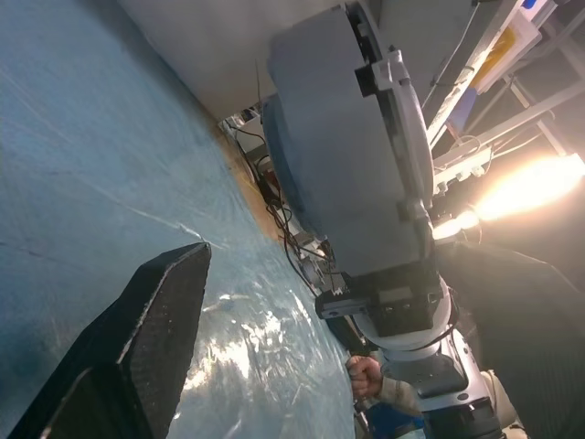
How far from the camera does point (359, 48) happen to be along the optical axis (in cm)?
10.8

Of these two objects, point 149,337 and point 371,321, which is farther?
point 371,321

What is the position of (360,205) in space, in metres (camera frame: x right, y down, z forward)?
(0.022, -0.006, 0.120)

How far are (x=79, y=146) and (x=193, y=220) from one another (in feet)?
0.41

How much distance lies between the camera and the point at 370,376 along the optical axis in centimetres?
78.9

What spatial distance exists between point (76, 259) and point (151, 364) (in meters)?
0.10

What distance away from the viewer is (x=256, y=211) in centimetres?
66.4

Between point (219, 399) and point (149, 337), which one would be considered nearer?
point (149, 337)

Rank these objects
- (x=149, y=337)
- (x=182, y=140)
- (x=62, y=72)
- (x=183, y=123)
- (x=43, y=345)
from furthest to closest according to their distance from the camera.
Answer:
(x=183, y=123)
(x=182, y=140)
(x=62, y=72)
(x=43, y=345)
(x=149, y=337)

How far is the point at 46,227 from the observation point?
137mm

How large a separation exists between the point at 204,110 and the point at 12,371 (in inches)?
27.51

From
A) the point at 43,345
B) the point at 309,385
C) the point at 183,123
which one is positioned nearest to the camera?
the point at 43,345

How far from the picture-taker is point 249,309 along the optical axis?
320 millimetres

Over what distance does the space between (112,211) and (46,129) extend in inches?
1.99

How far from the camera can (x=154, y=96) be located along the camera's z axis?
42.5 centimetres

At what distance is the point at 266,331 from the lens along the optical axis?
330 millimetres

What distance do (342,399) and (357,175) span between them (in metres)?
0.45

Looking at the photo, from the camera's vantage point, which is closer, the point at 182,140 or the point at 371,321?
the point at 371,321

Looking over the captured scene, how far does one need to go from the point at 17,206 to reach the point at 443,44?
44.5cm

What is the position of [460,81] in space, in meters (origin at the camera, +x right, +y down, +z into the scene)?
(0.210, -0.181, 0.451)

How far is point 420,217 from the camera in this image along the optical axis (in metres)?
0.12

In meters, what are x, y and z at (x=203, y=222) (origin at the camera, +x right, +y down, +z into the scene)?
(-0.085, -0.001, 0.333)

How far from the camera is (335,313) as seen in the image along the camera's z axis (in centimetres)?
21.5
